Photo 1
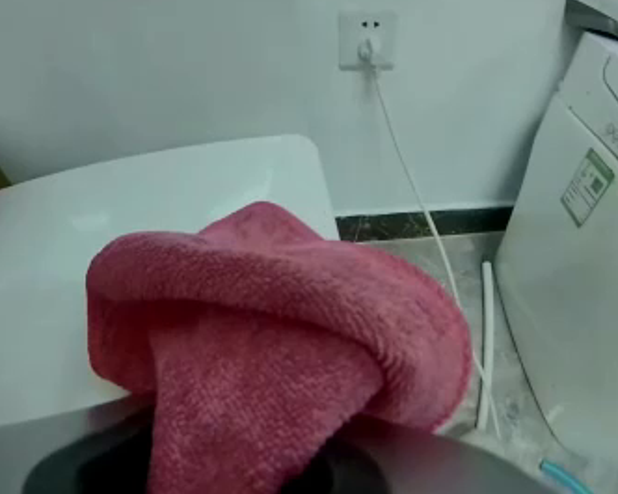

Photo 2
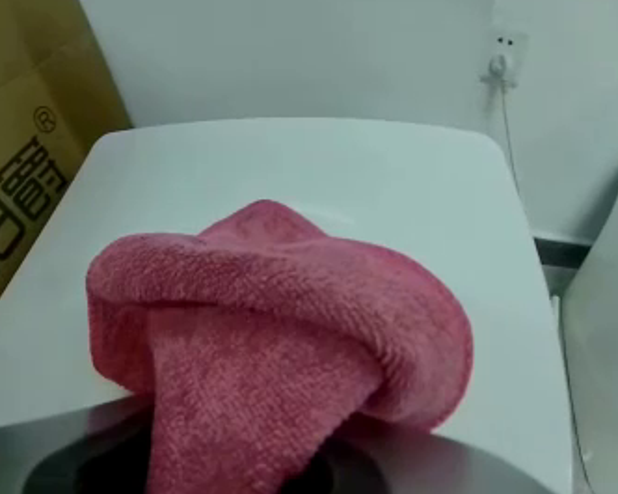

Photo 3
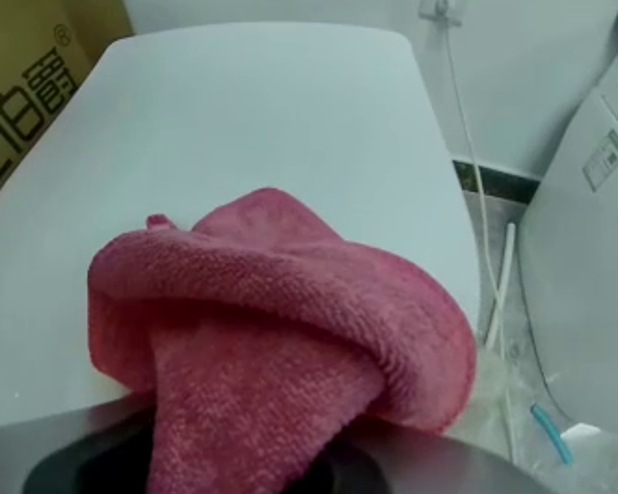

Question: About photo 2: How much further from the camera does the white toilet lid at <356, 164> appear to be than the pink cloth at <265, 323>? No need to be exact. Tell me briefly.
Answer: Close to 12 centimetres.

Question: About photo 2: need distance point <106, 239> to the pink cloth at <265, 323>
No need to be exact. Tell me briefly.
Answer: Approximately 15 centimetres.

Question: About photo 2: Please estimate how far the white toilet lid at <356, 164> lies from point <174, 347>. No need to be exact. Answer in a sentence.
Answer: That's roughly 16 centimetres.

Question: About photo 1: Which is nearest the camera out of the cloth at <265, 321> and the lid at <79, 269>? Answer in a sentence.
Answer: The cloth is in front.

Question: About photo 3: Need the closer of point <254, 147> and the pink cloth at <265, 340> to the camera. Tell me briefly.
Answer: The pink cloth at <265, 340>.

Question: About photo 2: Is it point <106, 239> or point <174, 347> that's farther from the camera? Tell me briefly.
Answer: Probably point <106, 239>.

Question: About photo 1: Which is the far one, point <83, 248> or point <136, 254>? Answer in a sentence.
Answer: I think point <83, 248>.

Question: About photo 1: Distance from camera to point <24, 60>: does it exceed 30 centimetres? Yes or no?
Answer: No.

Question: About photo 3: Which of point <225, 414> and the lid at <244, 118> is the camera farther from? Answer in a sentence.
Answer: I'd go with the lid at <244, 118>.

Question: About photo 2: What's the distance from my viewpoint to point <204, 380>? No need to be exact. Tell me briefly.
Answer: Looks like 7 centimetres.

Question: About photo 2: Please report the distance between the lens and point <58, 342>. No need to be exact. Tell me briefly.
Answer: Depth: 12 centimetres.

